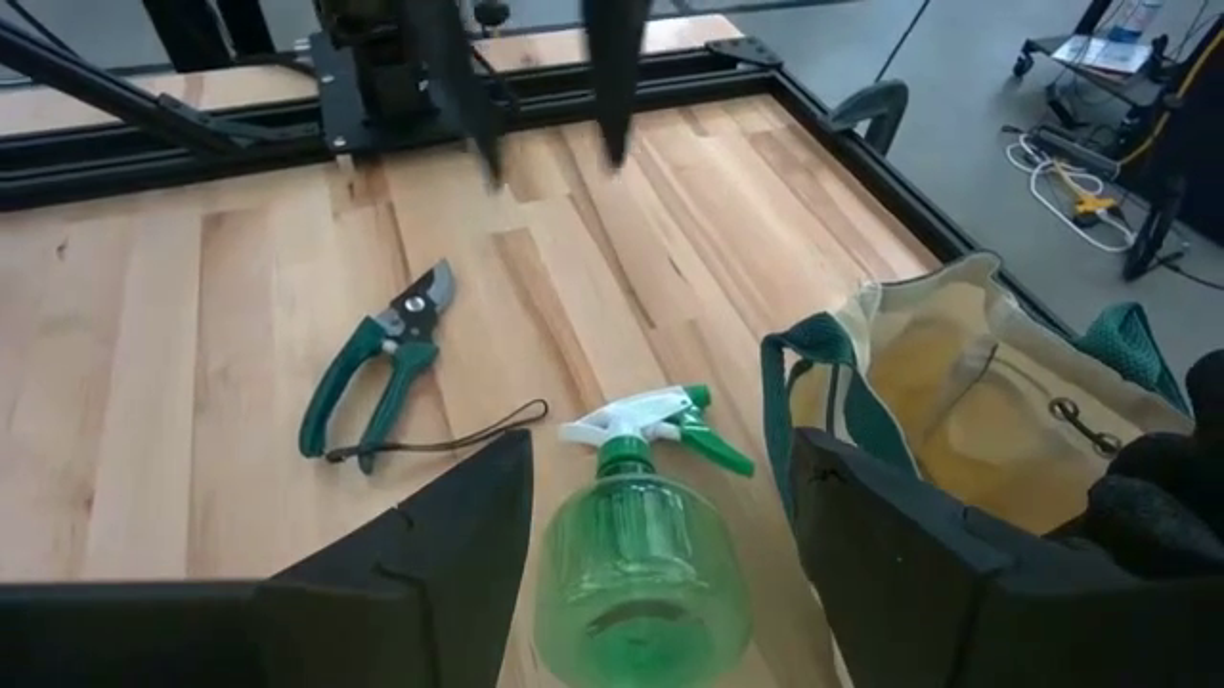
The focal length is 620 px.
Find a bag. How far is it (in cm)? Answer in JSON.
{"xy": [997, 408], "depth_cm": 28.0}
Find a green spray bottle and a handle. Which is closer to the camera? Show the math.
Green spray bottle: at (643, 622), depth ≈ 22.8 cm
Handle: at (364, 346), depth ≈ 37.6 cm
Comparison: 22.8 < 37.6
Closer: green spray bottle
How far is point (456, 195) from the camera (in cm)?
50.1
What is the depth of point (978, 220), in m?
1.930
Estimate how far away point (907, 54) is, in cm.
266.3
